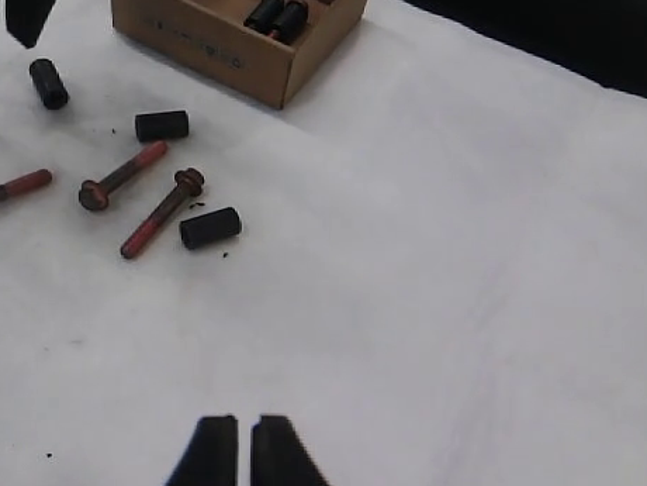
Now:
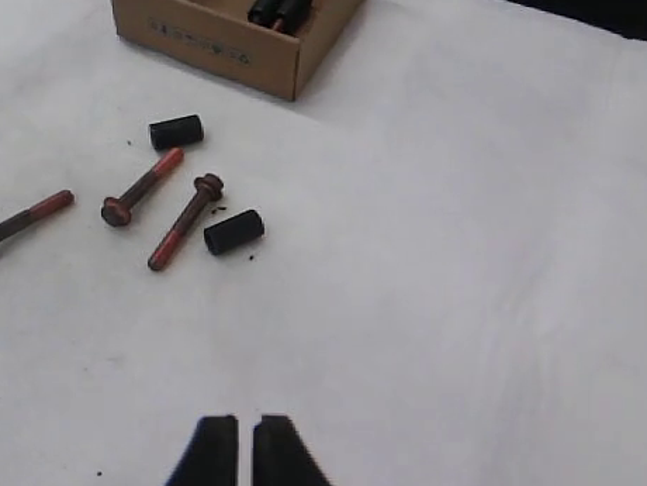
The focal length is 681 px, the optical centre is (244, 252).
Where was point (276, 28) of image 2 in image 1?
[272, 37]
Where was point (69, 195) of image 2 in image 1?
[47, 174]
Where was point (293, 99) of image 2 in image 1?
[280, 107]
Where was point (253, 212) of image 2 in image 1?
[232, 210]
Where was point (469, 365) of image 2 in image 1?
[432, 380]
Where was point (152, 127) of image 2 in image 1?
[138, 118]
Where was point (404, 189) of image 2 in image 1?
[382, 205]
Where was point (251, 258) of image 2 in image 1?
[224, 255]
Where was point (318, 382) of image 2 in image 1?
[282, 383]
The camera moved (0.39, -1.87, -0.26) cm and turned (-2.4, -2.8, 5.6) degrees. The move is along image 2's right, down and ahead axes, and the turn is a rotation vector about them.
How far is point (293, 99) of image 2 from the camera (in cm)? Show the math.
Match in image 1: (280, 107)
Lens distortion: small
With the camera's turn undone = (280, 107) rotated by (2.4, 2.8, -5.6) degrees = (298, 72)
Shift in y = 72 - 99 = -27 px
Pixels from centre = 72 - 252 = -180 px
Depth = (focal length * move down - pixels from centre * move ahead) / shift = (681 * (-1.87) - (-180) * (-0.26)) / (-27) = (-1273.47 - 46.8) / (-27) = -1320.27 / (-27) = 48.9 cm
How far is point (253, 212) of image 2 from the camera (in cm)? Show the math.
Match in image 1: (232, 210)
Lens distortion: small
With the camera's turn undone = (232, 210) rotated by (2.4, 2.8, -5.6) degrees = (260, 181)
Shift in y = 181 - 212 = -31 px
Pixels from centre = 181 - 252 = -71 px
Depth = (focal length * move down - pixels from centre * move ahead) / shift = (681 * (-1.87) - (-71) * (-0.26)) / (-31) = (-1273.47 - 18.46) / (-31) = -1291.93 / (-31) = 41.7 cm
